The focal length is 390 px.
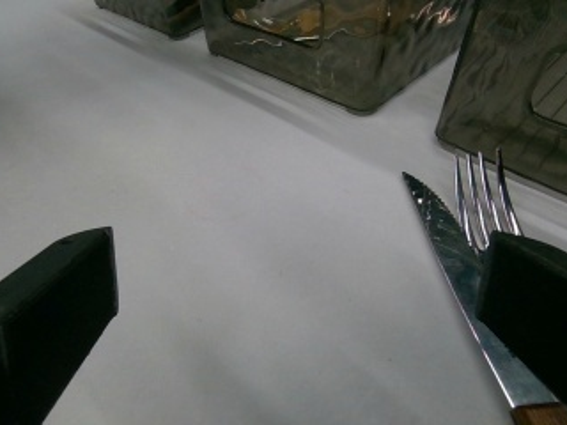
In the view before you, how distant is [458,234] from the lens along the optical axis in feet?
0.538

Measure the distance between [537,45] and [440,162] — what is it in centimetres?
6.3

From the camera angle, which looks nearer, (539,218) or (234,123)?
(539,218)

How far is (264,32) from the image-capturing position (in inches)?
9.42

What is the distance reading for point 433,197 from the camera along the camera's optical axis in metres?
0.179

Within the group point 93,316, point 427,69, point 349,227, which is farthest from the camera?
point 427,69

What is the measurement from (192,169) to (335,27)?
0.346ft

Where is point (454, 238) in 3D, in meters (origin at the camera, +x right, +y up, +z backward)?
(0.070, -0.011, -0.163)

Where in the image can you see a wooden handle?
(543, 415)

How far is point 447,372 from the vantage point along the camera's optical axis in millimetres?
129

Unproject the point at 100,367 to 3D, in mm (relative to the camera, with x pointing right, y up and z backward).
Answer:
(-66, -56, -133)

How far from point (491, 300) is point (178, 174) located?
158mm

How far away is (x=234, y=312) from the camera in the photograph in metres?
0.146

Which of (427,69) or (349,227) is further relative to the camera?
(427,69)

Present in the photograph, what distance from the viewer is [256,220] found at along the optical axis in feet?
0.582

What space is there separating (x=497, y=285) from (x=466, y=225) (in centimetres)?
8.9

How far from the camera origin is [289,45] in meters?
0.231

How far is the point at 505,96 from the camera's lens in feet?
0.550
